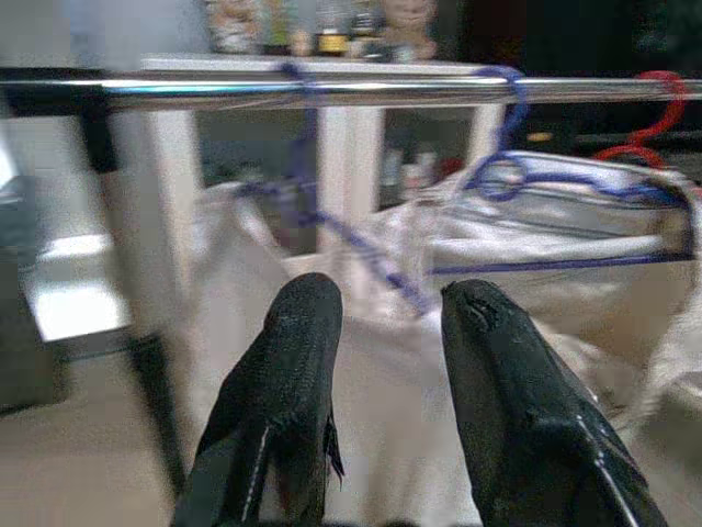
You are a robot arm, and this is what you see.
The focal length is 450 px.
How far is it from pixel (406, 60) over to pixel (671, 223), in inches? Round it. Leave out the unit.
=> 25
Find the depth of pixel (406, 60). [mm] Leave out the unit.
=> 854
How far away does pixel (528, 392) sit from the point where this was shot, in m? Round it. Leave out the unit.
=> 0.06
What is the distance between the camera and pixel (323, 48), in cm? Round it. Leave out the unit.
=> 97
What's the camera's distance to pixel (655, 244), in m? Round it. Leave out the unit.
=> 0.35
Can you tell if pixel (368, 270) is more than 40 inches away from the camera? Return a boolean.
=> False
